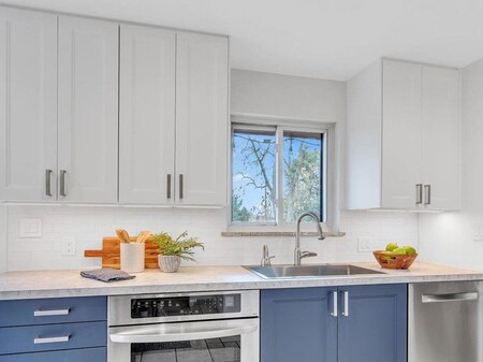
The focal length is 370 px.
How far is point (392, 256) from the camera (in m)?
2.48
